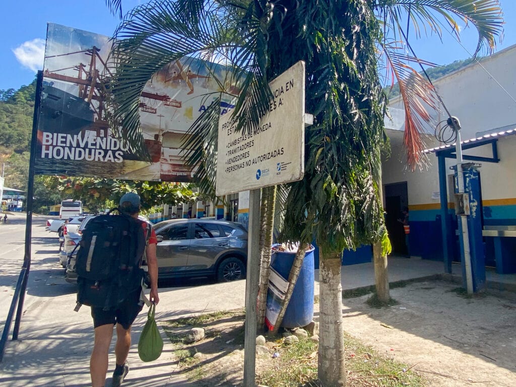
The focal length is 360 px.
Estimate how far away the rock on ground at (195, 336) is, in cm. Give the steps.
Edges: (184, 337), (205, 332)
Real span ≈ 27.9 cm
Apparent span = √((205 - 184)² + (337 - 332)²) = 22 px
Depth = focal length × real span / apparent span = 360 × 27.9 / 22 = 456.5 cm
